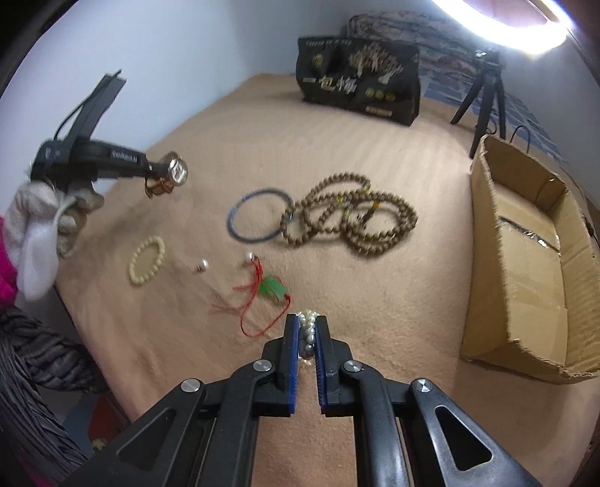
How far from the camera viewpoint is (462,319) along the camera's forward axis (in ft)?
0.489

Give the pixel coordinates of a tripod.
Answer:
[488, 94]

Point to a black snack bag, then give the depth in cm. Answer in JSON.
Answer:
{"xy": [358, 81], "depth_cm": 29.7}

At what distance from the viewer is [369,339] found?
155 millimetres

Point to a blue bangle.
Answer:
[259,219]

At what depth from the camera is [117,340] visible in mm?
175

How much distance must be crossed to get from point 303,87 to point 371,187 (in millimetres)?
304

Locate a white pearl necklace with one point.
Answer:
[308,330]

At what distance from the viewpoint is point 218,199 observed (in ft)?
0.834

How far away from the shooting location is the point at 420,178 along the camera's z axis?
0.773ft

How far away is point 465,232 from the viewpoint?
7.48 inches

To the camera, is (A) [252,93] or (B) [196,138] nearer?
(B) [196,138]

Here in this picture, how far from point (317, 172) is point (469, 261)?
0.192m

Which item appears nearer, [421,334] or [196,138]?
[421,334]

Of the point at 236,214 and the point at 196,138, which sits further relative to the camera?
the point at 196,138

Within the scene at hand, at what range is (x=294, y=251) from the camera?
0.665 ft

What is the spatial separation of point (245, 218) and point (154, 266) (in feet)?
0.378

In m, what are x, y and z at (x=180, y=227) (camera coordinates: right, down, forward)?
(-0.141, -0.039, 0.241)

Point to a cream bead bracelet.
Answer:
[147, 259]

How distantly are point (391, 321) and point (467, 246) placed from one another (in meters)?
0.113

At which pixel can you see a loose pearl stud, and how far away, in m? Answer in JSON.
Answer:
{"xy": [203, 265], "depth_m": 0.205}

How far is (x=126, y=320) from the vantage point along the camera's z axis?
18.7cm

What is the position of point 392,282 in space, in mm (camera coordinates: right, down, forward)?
(73, 18, 175)
